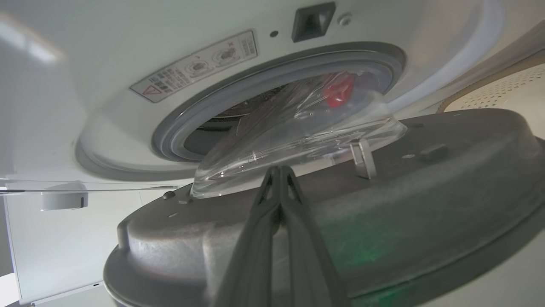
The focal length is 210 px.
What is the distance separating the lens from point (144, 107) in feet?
0.433

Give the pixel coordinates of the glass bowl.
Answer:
[297, 127]

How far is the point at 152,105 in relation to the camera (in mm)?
132

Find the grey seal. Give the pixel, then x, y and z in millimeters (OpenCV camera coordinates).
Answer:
[264, 75], at (-6, -64, 142)

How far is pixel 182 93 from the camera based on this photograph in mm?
133

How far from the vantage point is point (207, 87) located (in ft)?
0.445

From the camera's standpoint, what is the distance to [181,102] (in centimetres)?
14.3

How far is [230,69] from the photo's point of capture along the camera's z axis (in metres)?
0.126
